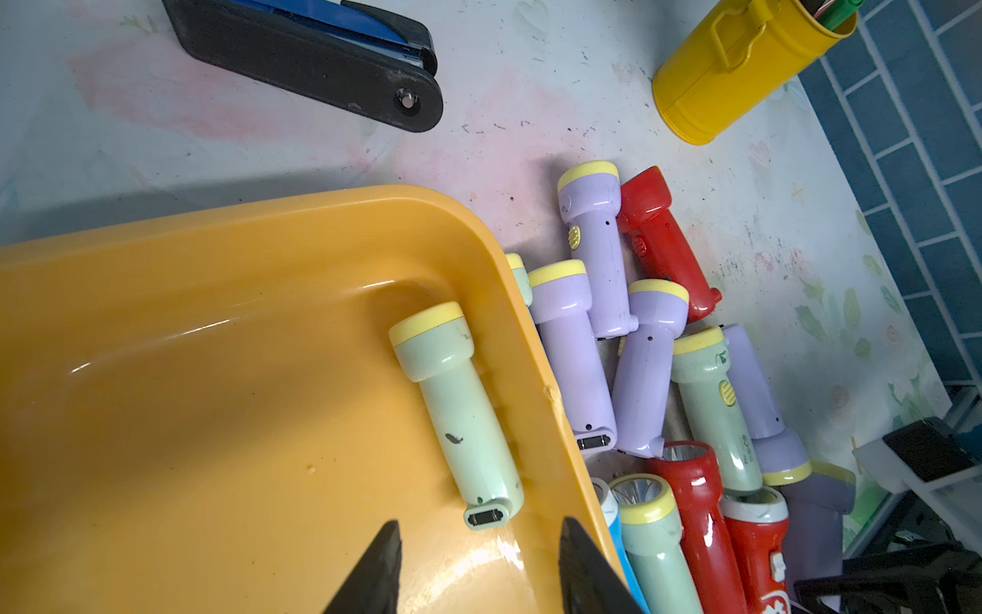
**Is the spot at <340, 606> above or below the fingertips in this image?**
Below.

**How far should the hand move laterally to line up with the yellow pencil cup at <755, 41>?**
Right by 21.5 cm.

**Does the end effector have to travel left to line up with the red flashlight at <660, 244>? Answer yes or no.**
No.

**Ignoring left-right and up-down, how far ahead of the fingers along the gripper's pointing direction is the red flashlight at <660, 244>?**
Approximately 21.2 cm.

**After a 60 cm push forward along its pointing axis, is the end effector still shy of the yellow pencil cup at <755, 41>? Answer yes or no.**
No.

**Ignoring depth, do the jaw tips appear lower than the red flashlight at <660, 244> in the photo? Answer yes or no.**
Yes.

